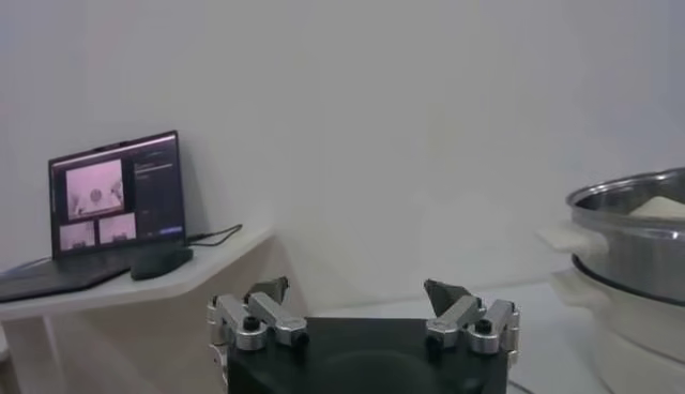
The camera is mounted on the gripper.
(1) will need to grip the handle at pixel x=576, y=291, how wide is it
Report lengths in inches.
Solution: 1.4
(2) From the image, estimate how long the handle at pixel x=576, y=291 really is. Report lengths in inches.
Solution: 2.7
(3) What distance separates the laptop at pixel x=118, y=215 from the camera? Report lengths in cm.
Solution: 80.7
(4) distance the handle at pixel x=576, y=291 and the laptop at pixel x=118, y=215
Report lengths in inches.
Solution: 34.9
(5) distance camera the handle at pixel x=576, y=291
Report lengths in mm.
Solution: 385
